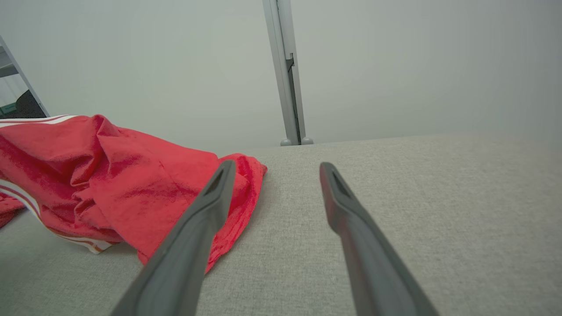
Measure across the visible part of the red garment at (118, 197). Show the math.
Physical span ~ 14.0 cm
Edges: (104, 249), (137, 131)
Span in the image = sqrt((137 - 104)**2 + (249 - 131)**2) = 123 px
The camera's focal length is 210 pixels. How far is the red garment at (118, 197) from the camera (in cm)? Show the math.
Depth = focal length * physical span / span in the image = 210 * 14.0 / 123 = 23.9 cm
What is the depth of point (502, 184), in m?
0.23
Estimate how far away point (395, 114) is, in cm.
60.3
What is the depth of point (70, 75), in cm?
72.1
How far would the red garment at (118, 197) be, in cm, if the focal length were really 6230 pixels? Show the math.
Depth = focal length * physical span / span in the image = 6230 * 14.0 / 123 = 709.1 cm
